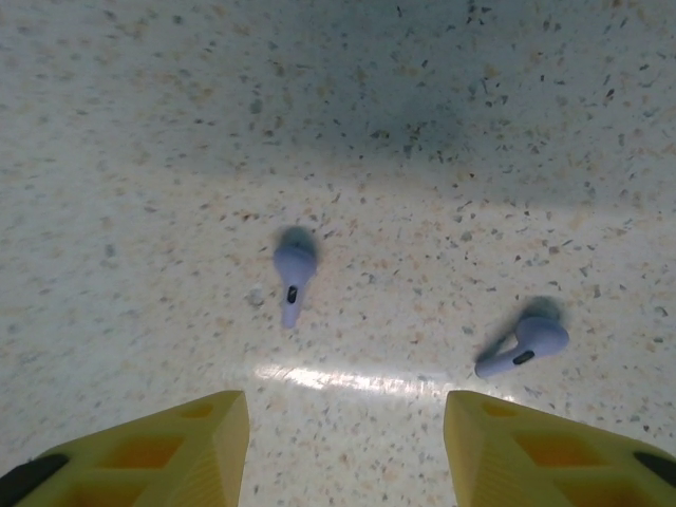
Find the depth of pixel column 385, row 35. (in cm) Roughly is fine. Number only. 13
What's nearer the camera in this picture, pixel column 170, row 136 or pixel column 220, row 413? pixel column 220, row 413
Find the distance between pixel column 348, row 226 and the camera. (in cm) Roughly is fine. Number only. 15
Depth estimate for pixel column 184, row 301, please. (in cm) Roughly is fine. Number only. 17
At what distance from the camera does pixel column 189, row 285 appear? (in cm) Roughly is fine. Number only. 17
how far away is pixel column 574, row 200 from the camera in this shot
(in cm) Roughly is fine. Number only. 13
